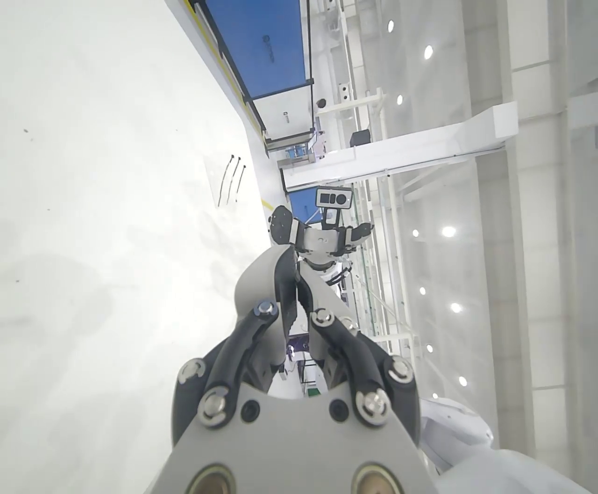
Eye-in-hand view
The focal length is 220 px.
[request] How far off is the point at <102, 201> from whoever took this picture?
a. 3.4 inches
b. 14.6 inches
c. 7.1 inches
[reply] c
[request] Which one is less deep in the scene, the point at <476, 186> or the point at <87, 433>?
a. the point at <476, 186>
b. the point at <87, 433>
[reply] b
[request] So how far away from us is the point at <187, 385> in this picture?
a. 5.0 inches
b. 2.6 inches
[reply] b
[request] which one is more distant the point at <408, 423> or the point at <397, 178>
a. the point at <408, 423>
b. the point at <397, 178>
[reply] b
[request] What's the distance from my viewpoint to the point at <302, 112>?
a. 116.9 inches
b. 176.1 inches
[reply] a
